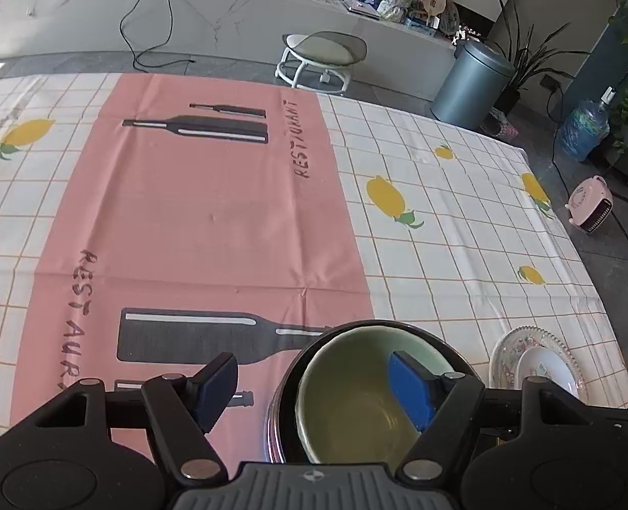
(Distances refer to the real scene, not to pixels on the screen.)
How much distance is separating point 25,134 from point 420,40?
1486 millimetres

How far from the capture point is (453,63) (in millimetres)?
1440

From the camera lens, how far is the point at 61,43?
107.9 centimetres

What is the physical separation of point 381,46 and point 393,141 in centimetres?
112.0

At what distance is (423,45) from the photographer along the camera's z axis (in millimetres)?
1370

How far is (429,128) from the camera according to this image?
570 millimetres

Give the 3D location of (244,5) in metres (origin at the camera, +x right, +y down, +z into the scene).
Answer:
(-0.251, -0.919, 1.156)

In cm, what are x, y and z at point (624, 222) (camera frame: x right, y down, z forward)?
(188.2, -22.0, 172.3)

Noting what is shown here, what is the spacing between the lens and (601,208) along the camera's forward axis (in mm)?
1258

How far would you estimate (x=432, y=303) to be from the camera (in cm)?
34.4

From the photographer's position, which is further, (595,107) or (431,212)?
(595,107)

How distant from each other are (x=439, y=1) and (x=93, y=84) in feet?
5.094

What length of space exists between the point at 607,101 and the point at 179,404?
2.669m

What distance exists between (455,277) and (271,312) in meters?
0.201

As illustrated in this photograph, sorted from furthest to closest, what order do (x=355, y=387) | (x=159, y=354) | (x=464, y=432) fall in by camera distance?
1. (x=159, y=354)
2. (x=355, y=387)
3. (x=464, y=432)

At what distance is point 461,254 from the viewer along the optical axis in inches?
15.76

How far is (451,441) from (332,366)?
0.122 metres

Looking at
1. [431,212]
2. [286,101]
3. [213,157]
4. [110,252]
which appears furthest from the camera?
[286,101]

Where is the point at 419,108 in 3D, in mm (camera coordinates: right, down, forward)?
(458, -638, 1519)

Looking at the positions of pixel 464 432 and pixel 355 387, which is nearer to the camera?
pixel 464 432

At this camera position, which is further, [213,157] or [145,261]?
[213,157]

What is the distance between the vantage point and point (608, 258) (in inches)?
53.55

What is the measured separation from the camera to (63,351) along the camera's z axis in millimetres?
219
